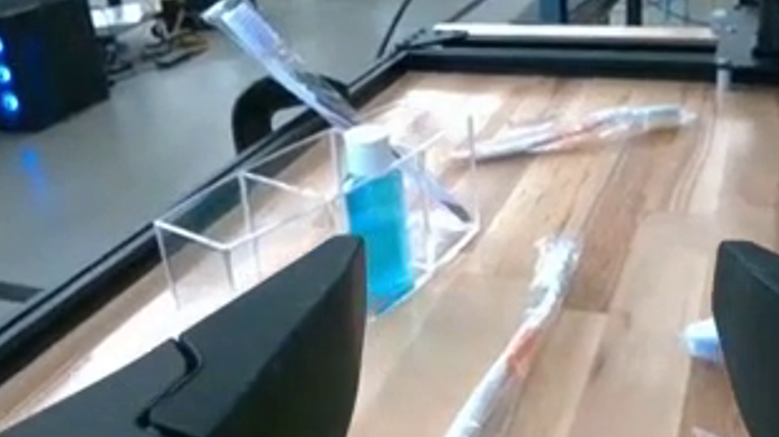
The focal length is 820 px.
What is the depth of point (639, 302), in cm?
42.9
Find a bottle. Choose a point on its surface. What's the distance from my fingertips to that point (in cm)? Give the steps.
Where the fingertips would meet: pixel (553, 291), depth ≈ 11.0 cm
Bottle: pixel (375, 182), depth ≈ 41.7 cm
Ahead = object depth - fingertip depth = 41.7 - 11.0 = 30.7 cm
Right of the fingertips ≈ -6.3 cm
Down from the fingertips ≈ -0.2 cm
Straight-line distance = √(ahead² + right² + down²) = √(30.7² + (-6.3)² + (-0.2)²) = 31.3 cm
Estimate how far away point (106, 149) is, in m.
3.08
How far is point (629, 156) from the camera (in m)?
0.60
